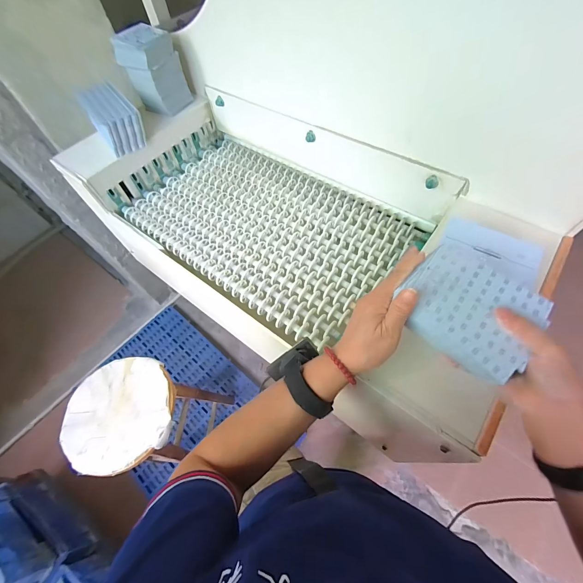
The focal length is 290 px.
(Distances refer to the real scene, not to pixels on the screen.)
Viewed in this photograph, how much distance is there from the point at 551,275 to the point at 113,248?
1.425 m

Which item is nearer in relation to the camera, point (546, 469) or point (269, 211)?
point (546, 469)

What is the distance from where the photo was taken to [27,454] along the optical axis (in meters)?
1.296

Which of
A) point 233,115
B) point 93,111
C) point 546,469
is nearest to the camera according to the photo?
point 546,469

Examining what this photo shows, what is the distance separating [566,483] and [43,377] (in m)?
2.473

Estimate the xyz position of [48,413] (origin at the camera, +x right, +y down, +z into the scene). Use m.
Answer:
(-1.183, 0.596, 1.405)

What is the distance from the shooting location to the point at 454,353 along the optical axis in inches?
11.43

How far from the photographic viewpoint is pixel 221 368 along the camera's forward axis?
1.432 m

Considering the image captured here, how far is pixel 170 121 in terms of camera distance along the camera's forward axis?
0.773 meters

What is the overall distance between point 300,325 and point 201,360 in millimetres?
1072

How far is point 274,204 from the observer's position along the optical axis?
0.731 m

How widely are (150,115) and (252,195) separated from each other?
390mm

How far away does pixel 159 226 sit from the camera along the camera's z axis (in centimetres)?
71.6

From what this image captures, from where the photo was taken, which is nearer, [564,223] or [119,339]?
[564,223]

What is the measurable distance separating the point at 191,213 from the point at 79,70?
2.032 feet

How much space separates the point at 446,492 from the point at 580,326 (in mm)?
1106

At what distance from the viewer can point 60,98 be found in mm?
872

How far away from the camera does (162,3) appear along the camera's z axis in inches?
30.86

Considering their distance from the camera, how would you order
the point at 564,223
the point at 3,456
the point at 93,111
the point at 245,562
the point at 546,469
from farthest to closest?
the point at 3,456 > the point at 93,111 > the point at 564,223 > the point at 546,469 > the point at 245,562

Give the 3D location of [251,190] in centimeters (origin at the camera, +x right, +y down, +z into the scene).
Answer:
(-10.7, -26.6, 76.2)

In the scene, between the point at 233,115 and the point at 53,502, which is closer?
the point at 233,115

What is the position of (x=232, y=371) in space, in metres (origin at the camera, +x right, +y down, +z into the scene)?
(-0.288, 0.392, 1.414)

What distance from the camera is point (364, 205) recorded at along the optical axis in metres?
0.713
